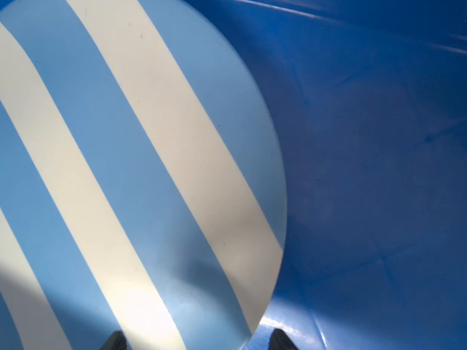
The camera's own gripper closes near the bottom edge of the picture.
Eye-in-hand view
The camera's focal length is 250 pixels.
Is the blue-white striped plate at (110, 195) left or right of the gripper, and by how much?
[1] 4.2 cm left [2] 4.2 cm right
[1]
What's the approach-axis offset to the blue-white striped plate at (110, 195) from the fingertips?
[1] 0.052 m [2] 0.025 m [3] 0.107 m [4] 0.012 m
[1]
